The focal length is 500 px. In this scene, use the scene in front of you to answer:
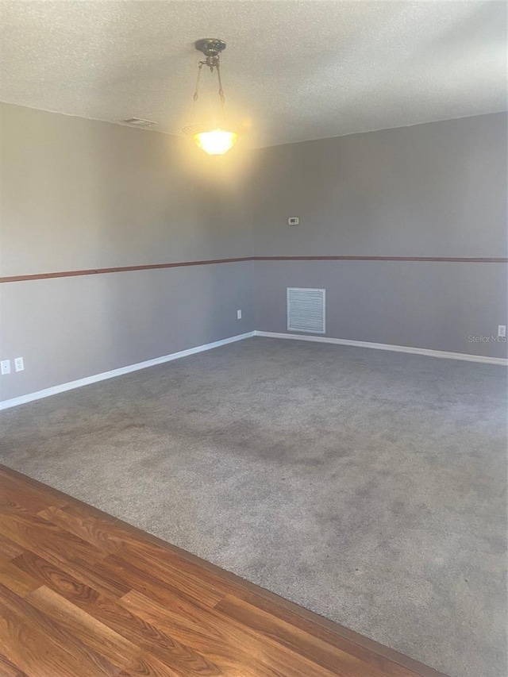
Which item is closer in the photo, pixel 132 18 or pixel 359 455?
pixel 132 18

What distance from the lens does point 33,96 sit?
138 inches

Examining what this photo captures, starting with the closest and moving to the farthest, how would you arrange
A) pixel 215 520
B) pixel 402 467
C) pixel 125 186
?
pixel 215 520 < pixel 402 467 < pixel 125 186

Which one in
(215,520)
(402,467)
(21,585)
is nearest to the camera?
(21,585)

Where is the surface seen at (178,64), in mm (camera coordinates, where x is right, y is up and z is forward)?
(-447, 1616, 2953)

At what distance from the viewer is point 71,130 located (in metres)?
4.06

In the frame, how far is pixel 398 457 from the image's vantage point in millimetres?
2863

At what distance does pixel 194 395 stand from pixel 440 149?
10.6ft

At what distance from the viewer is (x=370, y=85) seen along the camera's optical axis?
3.48 m

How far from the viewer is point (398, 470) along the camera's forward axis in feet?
8.92

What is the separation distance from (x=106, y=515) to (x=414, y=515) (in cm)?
143

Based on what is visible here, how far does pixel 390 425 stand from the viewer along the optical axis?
131 inches

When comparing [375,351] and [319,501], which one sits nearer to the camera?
[319,501]

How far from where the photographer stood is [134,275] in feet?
15.6

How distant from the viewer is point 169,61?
290 centimetres

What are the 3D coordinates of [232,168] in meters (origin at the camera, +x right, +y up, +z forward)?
(-0.25, 1.95, 5.75)

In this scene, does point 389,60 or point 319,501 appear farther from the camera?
point 389,60

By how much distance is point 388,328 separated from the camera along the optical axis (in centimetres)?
532

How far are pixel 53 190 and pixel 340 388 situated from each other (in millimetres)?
2816

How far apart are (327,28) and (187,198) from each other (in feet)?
9.48

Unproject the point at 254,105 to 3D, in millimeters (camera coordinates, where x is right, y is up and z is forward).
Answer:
(3, 1813, 3889)

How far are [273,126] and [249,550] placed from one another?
3.91m

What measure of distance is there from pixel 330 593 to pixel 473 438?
1684 mm
